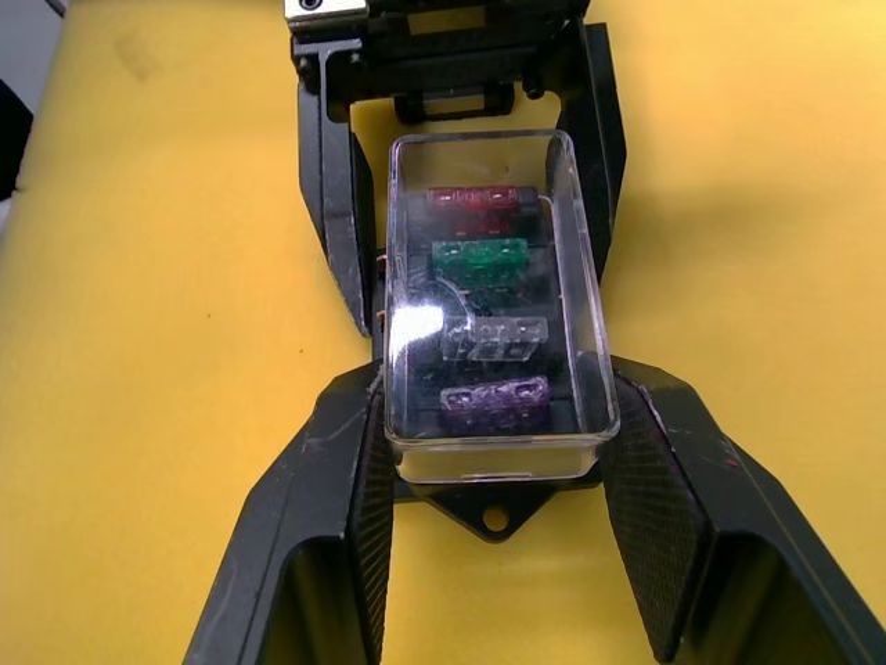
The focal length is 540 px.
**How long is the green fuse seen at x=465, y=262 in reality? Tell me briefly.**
Looks like 0.7 inches.

